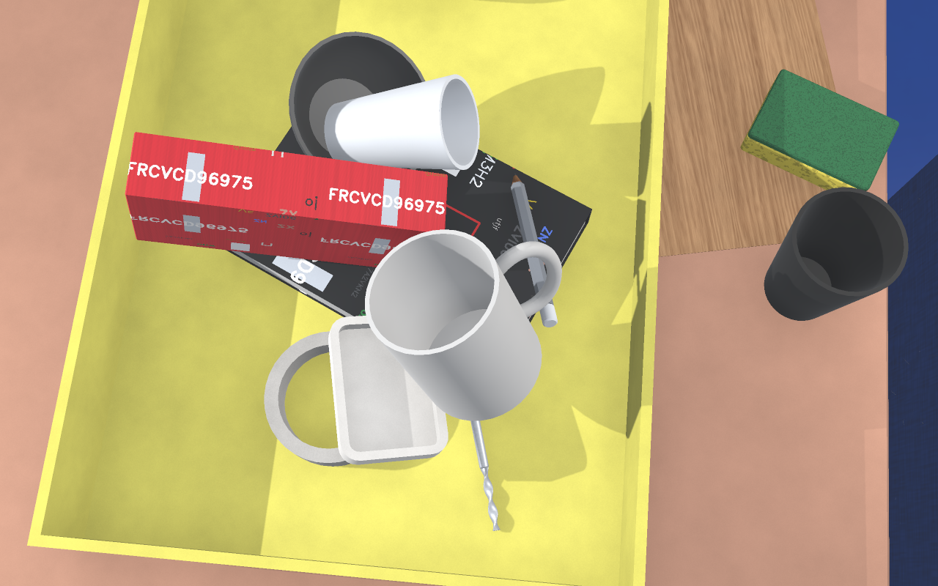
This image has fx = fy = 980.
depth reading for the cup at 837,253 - 28.7 in.
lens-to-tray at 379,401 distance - 27.0 in.
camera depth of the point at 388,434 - 26.7 in.
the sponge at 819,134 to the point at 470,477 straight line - 14.7 in.
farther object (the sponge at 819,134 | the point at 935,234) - The point at 935,234.
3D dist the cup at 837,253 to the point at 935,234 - 27.0 in.
